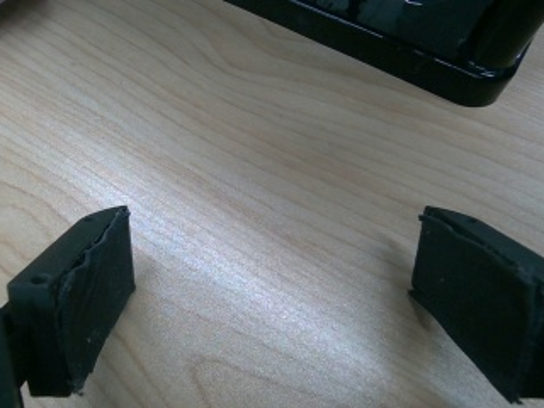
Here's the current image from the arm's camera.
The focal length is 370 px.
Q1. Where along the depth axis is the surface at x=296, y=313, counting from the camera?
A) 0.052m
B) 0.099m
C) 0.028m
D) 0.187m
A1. B)

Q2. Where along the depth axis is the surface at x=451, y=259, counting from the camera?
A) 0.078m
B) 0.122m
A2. A)

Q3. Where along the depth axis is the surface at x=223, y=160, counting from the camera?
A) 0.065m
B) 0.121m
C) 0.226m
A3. B)

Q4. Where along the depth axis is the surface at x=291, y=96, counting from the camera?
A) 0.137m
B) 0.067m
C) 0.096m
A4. A)

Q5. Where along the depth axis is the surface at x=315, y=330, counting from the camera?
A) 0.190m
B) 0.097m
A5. B)

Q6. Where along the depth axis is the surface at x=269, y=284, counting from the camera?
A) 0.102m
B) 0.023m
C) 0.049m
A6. A)

